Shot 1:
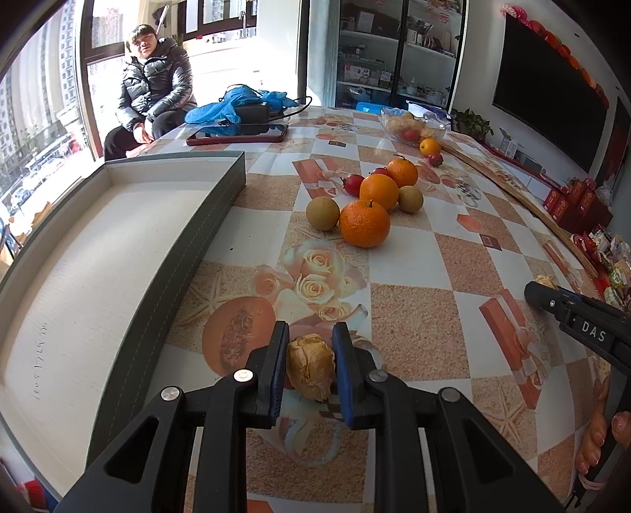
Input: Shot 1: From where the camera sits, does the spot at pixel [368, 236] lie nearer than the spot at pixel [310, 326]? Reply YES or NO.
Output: NO
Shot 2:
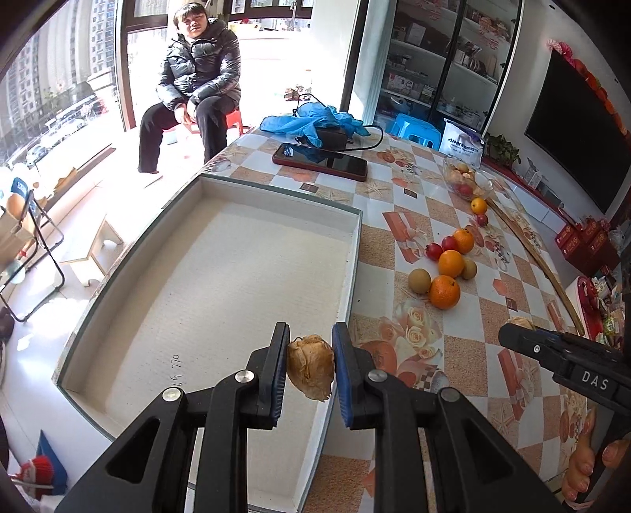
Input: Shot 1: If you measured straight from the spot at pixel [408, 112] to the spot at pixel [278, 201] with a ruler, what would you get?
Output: The estimated distance from the spot at pixel [278, 201] to the spot at pixel [408, 112] is 36.1 centimeters.
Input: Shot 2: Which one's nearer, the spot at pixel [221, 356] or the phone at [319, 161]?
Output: Comparing the spot at pixel [221, 356] and the phone at [319, 161], the smaller distance from the camera belongs to the spot at pixel [221, 356].
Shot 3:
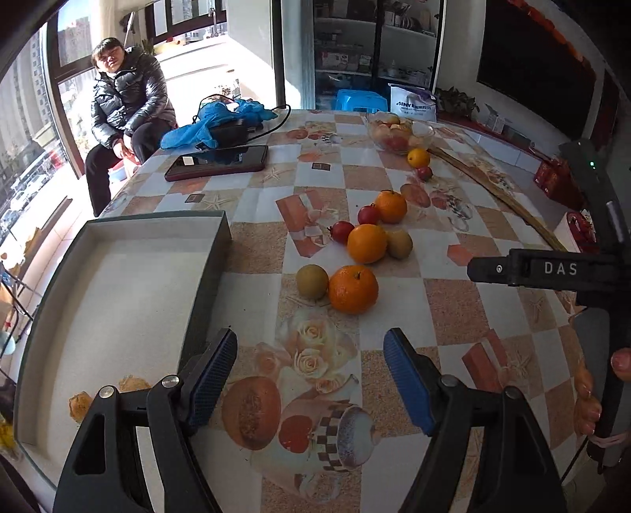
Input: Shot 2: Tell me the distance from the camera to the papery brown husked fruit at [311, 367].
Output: Along the camera's viewing axis, the papery brown husked fruit at [311, 367] is 9.7 centimeters out.
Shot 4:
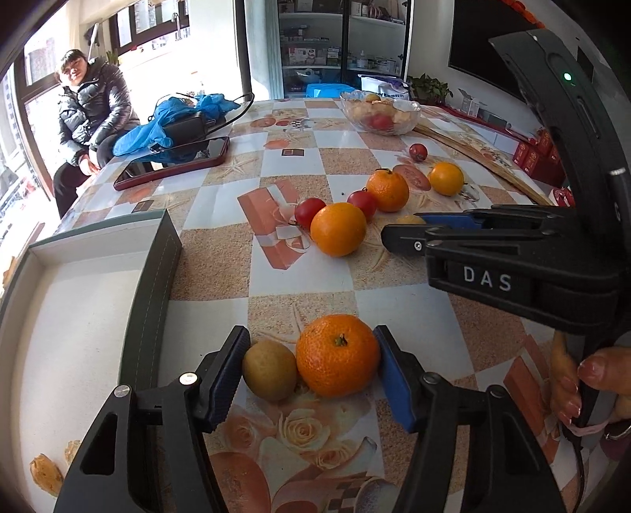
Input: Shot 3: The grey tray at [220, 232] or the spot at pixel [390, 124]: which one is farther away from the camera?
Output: Of the grey tray at [220, 232] and the spot at pixel [390, 124], the more distant from the viewpoint is the spot at pixel [390, 124].
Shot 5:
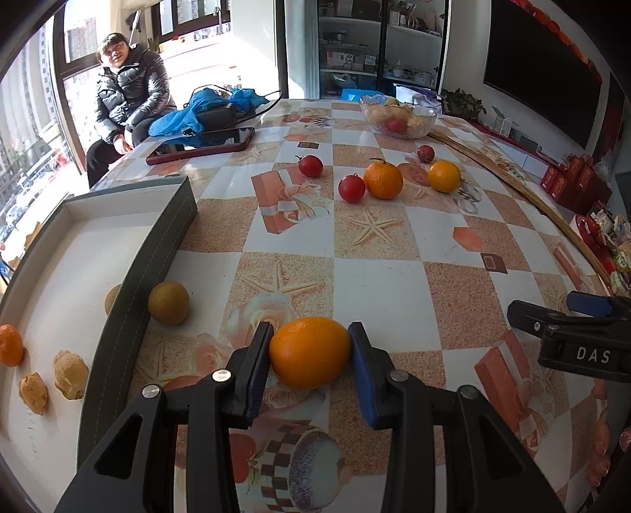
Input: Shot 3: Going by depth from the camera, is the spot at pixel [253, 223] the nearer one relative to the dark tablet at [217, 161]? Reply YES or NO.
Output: YES
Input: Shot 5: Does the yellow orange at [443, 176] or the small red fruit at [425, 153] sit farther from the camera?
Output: Between the yellow orange at [443, 176] and the small red fruit at [425, 153], the greater distance from the camera belongs to the small red fruit.
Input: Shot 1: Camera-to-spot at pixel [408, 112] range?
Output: The scene depth at the spot at pixel [408, 112] is 36.8 centimeters.
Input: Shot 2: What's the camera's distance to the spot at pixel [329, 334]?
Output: The distance between the lens and the spot at pixel [329, 334] is 20.4 centimeters.
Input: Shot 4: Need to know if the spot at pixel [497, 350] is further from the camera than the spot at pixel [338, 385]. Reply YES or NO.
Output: YES
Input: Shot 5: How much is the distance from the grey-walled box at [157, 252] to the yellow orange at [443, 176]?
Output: The distance from the grey-walled box at [157, 252] to the yellow orange at [443, 176] is 25.3 centimeters.
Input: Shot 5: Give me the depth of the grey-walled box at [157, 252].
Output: Along the camera's viewing axis, the grey-walled box at [157, 252] is 13.6 centimeters out.
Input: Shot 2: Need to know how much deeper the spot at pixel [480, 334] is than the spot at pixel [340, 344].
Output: The front-to-back separation from the spot at pixel [340, 344] back to the spot at pixel [480, 334] is 12.5 centimeters.
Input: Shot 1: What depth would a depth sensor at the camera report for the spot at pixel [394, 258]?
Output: From where the picture was taken, the spot at pixel [394, 258] is about 17.1 centimeters away.
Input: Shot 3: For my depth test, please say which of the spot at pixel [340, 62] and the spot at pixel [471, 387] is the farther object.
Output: Given the spot at pixel [340, 62] and the spot at pixel [471, 387], the farther one from the lens is the spot at pixel [340, 62].
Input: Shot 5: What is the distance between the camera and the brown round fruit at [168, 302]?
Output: Relative to the camera, the brown round fruit at [168, 302] sits at a depth of 11.5 centimeters.
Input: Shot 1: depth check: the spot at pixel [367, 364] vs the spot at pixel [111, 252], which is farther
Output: Ranking the spot at pixel [367, 364] and the spot at pixel [111, 252] by depth, the farther comes out as the spot at pixel [111, 252].
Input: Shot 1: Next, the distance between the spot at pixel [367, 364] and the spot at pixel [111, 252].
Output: In the real scene, the spot at pixel [367, 364] and the spot at pixel [111, 252] are separated by 20.7 centimeters, point to point.
